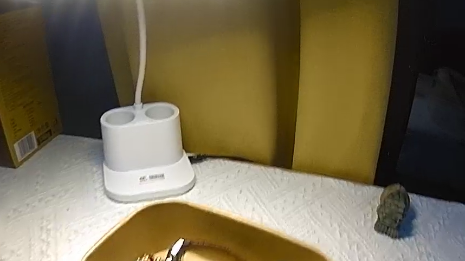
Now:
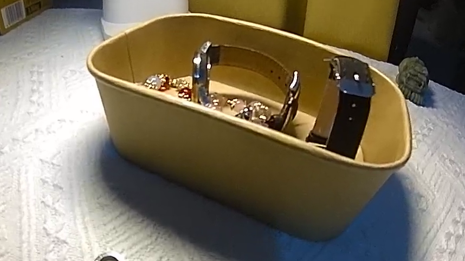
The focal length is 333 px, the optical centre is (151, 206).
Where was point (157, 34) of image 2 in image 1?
[140, 224]
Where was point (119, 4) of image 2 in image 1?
[117, 153]
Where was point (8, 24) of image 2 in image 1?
[21, 157]
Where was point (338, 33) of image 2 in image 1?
[325, 161]
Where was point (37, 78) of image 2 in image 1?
[45, 237]
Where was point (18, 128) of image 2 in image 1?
out of view
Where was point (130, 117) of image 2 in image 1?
out of view
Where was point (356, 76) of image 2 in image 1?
out of view
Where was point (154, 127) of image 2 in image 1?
out of view
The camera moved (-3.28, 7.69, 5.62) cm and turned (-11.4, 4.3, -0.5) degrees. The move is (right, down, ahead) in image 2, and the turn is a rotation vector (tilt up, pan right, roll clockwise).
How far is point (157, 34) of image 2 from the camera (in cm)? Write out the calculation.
Same point in image 1: (140, 224)
Lens distortion: too large to triangulate
Estimated depth: about 20.3 cm
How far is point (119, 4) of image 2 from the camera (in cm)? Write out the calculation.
Same point in image 1: (117, 153)
Lens distortion: too large to triangulate
Estimated depth: about 29.8 cm
